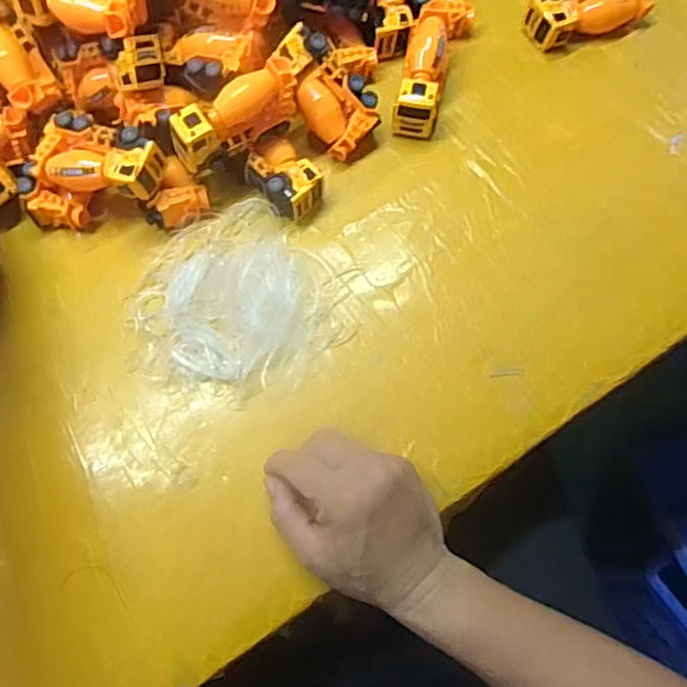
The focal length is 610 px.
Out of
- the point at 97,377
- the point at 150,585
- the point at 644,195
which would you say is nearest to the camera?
the point at 150,585

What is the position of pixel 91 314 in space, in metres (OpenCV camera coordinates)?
(-0.211, -0.025, 0.499)

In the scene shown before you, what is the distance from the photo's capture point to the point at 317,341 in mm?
486

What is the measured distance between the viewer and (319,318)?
19.28 inches

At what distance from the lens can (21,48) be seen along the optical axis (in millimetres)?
492

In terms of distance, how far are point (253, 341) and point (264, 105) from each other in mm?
188

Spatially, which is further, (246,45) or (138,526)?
(246,45)

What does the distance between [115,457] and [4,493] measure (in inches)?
3.42

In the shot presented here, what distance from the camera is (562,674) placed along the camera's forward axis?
0.370 m

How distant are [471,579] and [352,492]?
98 millimetres

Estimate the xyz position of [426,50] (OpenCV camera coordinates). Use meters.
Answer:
(0.070, -0.250, 0.532)

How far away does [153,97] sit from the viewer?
500 mm

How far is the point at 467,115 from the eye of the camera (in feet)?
1.844

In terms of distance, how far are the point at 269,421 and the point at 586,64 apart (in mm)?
436

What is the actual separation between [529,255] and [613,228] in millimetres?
73

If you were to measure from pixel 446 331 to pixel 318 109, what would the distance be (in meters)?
0.219

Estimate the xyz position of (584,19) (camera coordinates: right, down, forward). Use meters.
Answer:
(0.214, -0.290, 0.571)

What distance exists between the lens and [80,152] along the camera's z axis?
48.1 cm

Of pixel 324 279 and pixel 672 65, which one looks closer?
pixel 324 279

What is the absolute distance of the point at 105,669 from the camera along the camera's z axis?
40.6cm

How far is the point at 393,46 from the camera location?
0.570 m

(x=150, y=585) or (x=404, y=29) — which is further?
(x=404, y=29)

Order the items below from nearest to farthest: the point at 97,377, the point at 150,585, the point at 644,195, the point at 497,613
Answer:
the point at 497,613, the point at 150,585, the point at 97,377, the point at 644,195
